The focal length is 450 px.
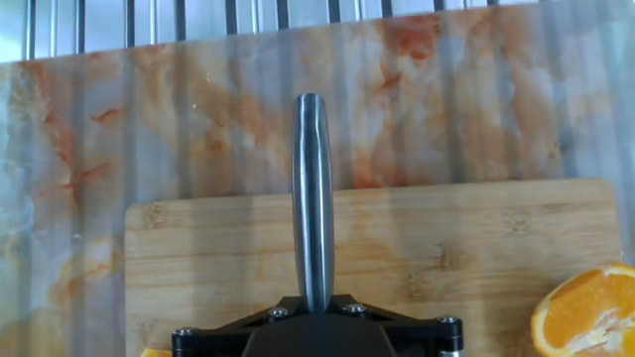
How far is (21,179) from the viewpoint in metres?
0.339

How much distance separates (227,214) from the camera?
1.034 feet

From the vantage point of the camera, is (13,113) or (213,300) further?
(13,113)

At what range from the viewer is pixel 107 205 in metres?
0.334

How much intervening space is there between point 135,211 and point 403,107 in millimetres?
207

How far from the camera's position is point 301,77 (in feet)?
1.115

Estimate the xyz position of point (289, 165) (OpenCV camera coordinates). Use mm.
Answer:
(-24, -15, 332)

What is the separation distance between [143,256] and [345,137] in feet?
0.546

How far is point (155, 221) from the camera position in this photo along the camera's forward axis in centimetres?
31.6

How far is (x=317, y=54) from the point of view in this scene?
0.342 metres

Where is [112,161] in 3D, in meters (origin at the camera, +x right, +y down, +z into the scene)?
(-0.157, -0.018, 0.338)

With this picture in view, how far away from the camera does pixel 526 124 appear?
327mm

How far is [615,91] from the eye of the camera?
327 mm

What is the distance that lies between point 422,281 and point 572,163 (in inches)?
5.49

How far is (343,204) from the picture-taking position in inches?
12.29

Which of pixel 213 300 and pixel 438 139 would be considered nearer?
pixel 213 300

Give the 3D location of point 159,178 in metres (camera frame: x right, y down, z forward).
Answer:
(-0.121, -0.004, 0.335)

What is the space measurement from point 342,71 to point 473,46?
0.327ft

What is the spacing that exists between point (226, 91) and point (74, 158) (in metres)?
0.125

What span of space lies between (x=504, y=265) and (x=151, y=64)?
0.296 metres
